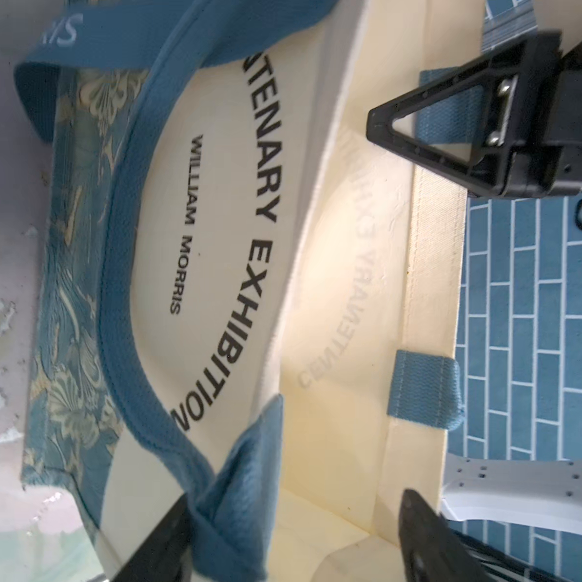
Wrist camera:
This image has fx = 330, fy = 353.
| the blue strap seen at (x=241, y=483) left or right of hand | left |
